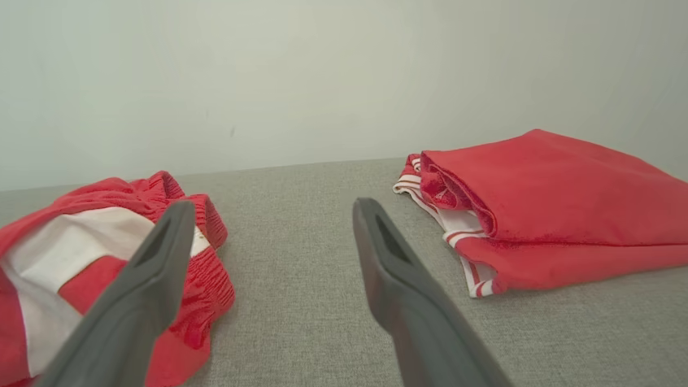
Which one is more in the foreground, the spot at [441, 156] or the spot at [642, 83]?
The spot at [441, 156]
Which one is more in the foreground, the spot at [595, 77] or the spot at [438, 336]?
The spot at [438, 336]
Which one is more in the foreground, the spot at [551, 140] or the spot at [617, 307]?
The spot at [617, 307]
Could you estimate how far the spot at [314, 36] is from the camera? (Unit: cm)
55.5 cm
